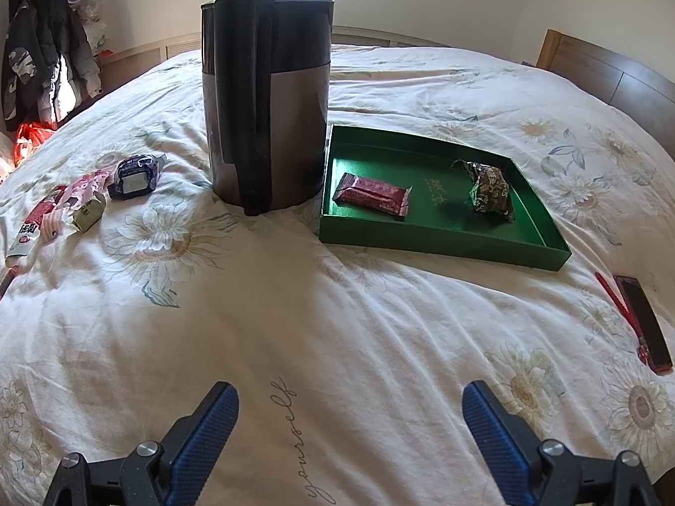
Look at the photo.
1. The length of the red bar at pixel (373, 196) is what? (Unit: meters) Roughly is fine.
0.09 m
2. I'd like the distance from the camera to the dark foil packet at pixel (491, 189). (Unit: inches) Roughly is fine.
13 in
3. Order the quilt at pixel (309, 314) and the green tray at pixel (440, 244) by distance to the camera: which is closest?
the quilt
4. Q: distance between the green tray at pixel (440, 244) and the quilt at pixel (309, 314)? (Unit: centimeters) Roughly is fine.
16 cm
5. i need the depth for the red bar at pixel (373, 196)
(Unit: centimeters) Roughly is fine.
34 cm
